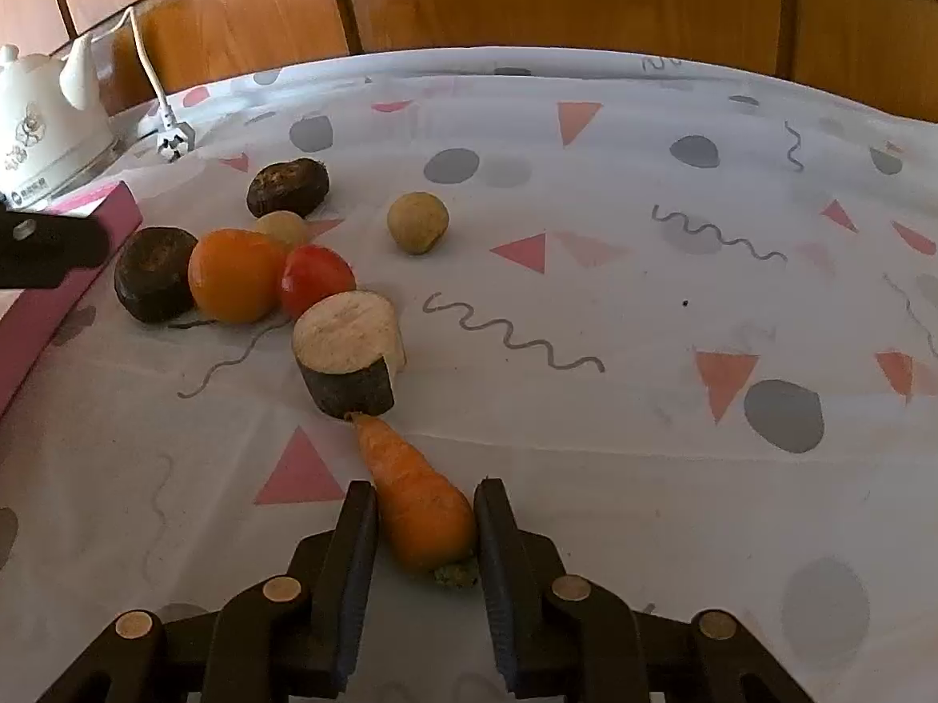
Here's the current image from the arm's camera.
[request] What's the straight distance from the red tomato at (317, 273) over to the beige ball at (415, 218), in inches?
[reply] 2.0 inches.
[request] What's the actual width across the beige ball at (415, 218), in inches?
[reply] 1.0 inches.
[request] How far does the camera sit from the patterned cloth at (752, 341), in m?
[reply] 0.144 metres.
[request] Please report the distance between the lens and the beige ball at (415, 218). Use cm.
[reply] 19.4 centimetres.
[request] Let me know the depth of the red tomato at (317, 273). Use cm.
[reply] 16.6 centimetres.
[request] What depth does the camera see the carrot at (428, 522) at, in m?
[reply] 0.106 metres.
